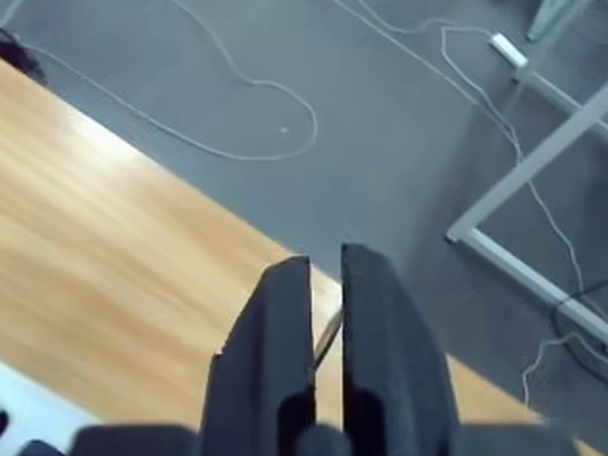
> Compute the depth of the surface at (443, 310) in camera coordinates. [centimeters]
173.4 cm.
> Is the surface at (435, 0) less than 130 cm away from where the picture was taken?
No.
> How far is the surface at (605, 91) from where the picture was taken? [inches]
56.4 in.
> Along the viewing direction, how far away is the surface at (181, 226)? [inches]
22.7 in.
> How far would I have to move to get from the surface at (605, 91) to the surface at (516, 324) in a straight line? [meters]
0.765 m.
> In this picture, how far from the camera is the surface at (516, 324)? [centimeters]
183.4 cm.
